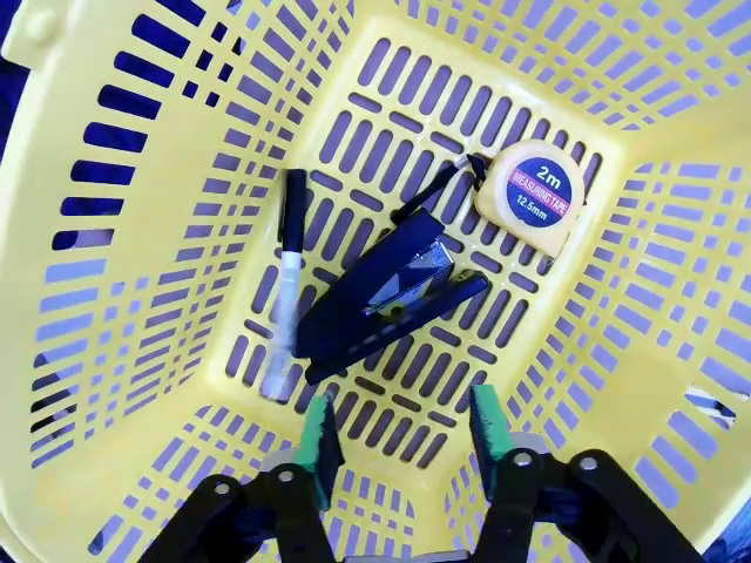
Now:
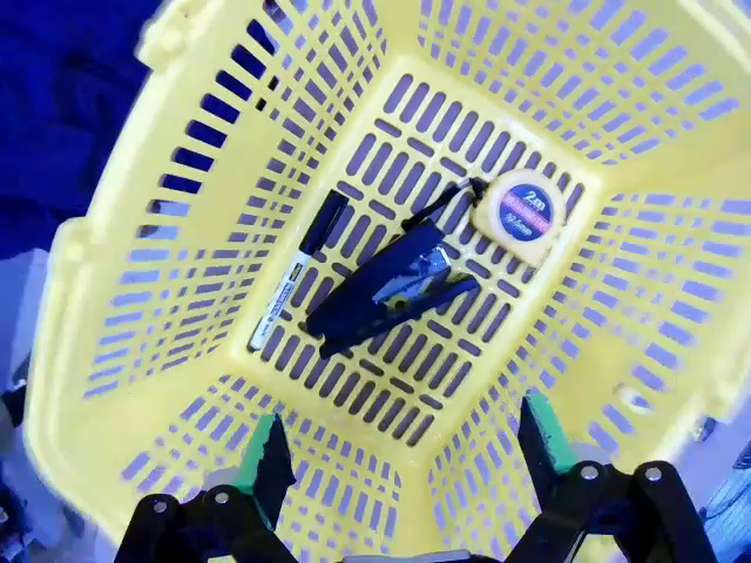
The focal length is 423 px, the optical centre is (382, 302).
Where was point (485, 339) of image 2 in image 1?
[499, 344]
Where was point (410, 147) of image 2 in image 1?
[393, 123]
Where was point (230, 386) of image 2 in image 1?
[210, 420]
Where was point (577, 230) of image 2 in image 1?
[599, 209]
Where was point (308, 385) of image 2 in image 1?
[299, 410]
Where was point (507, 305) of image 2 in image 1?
[523, 302]
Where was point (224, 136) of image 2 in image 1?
[144, 137]
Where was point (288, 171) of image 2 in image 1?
[244, 167]
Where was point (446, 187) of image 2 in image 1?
[441, 167]
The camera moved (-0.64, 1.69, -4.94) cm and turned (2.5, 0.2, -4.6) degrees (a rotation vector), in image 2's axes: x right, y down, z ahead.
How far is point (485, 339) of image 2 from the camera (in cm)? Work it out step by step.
Same point in image 1: (499, 344)
Lens distortion: small
Without the rotation = (499, 344) rotated by (-2.5, -0.2, 4.6) degrees = (494, 372)
Shift in y = 372 - 339 = 33 px
Pixels from centre = 372 - 302 = 70 px
Depth = (focal length × move down - pixels from centre × move ahead) / shift = (423 × 1.69 - 70 × (-4.94)) / 33 = (714.87 - (-345.8)) / 33 = 1060.67 / 33 = 32.1 cm
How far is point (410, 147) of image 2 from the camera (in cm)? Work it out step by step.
Same point in image 1: (393, 123)
Lens distortion: too large to triangulate
Estimated depth ≈ 29.9 cm
